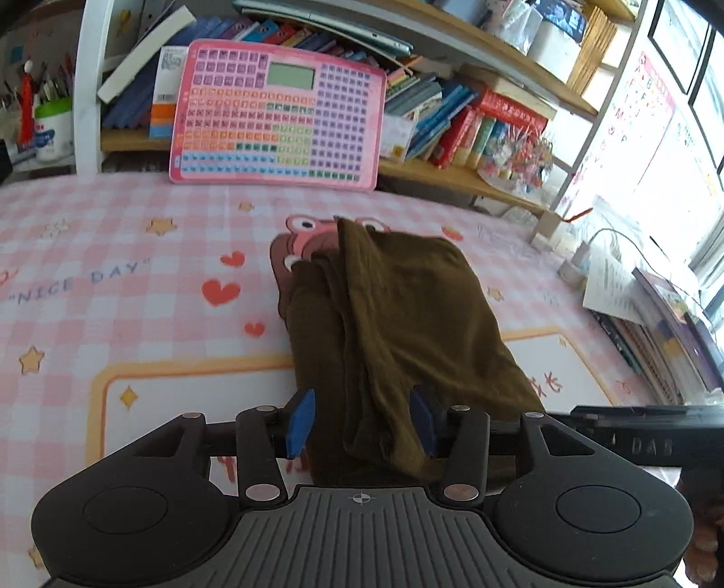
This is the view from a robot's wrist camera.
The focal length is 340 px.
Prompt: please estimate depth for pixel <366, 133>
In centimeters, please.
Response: 47.1 cm

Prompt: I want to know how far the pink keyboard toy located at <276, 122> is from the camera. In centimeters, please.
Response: 40.6 cm

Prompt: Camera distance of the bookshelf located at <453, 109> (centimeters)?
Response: 53.8 cm

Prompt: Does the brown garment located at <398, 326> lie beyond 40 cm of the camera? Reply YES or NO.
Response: NO

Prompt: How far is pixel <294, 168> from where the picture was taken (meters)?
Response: 0.441 m

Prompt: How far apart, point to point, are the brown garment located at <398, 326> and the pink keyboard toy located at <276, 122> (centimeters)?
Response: 35.2 cm

